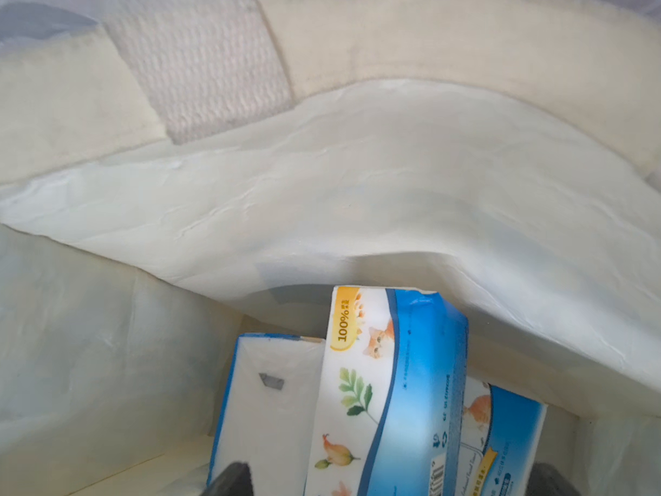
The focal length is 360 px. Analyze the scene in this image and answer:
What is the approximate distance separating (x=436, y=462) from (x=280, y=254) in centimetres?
14.2

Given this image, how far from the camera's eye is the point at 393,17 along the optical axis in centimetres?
10.4

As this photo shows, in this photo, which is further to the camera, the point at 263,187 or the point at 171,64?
the point at 263,187

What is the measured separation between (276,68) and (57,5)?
0.862ft

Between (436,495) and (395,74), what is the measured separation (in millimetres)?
180

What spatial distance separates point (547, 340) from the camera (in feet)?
0.679

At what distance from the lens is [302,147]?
5.81 inches

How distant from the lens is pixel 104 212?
15.7 cm

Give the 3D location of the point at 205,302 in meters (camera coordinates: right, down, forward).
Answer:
(-0.089, 0.039, 0.285)

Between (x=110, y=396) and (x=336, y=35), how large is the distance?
20.3cm

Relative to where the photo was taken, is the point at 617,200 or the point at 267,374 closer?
the point at 617,200

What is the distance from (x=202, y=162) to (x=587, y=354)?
20.7 cm

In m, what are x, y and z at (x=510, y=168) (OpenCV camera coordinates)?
(0.068, -0.028, 0.130)

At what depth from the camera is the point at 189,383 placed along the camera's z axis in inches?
10.78

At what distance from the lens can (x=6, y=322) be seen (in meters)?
0.160

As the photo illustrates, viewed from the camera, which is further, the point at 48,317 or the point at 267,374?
the point at 267,374

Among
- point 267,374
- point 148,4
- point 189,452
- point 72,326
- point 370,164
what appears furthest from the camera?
point 189,452

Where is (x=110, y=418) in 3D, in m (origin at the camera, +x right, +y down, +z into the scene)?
(-0.117, 0.087, 0.214)

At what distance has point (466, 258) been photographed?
0.194m

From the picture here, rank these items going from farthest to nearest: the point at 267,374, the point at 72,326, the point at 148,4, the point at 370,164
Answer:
the point at 267,374 → the point at 72,326 → the point at 370,164 → the point at 148,4

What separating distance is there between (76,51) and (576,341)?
0.745 ft

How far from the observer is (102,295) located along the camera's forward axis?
7.90 inches

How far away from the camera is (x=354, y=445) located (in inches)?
7.18
